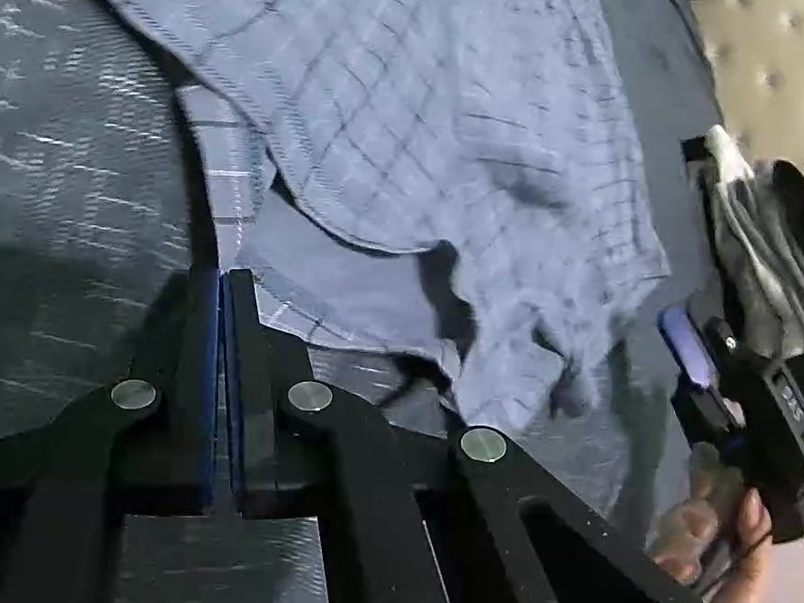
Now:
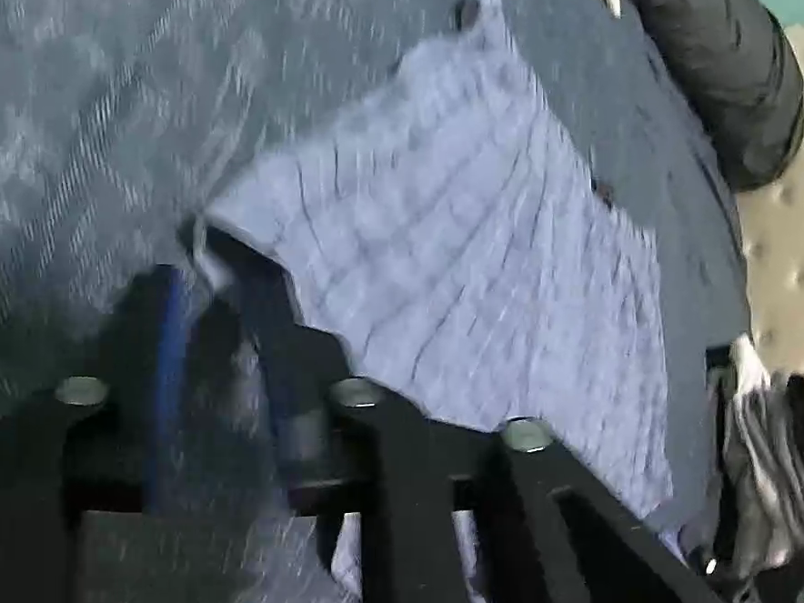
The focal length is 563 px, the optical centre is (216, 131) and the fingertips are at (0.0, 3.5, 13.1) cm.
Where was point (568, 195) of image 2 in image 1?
out of view
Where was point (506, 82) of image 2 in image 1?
out of view
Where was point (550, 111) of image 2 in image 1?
out of view
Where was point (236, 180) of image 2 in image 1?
out of view
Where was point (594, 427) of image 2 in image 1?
[556, 158]
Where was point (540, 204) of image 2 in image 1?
out of view
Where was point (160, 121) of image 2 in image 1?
out of view
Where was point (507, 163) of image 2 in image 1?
out of view
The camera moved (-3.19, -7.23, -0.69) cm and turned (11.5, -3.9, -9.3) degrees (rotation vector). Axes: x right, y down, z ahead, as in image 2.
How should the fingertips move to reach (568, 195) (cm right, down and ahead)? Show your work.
Match in image 1: out of view, so can't triangulate
Depth ≈ 26.2 cm
Right of the camera ≈ 19.2 cm
Down from the camera ≈ 3.5 cm
Offset = (right, down, depth) - fingertips = (19.2, 3.5, 26.2) - (0.0, 3.5, 13.1) = (19.2, 0.0, 13.1) cm
Between the fingers? no
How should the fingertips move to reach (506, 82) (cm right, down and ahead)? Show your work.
Match in image 1: out of view, so can't triangulate
Depth ≈ 25.0 cm
Right of the camera ≈ 14.2 cm
Down from the camera ≈ -2.4 cm
Offset = (right, down, depth) - fingertips = (14.2, -2.4, 25.0) - (0.0, 3.5, 13.1) = (14.2, -5.9, 11.9) cm
Between the fingers? no
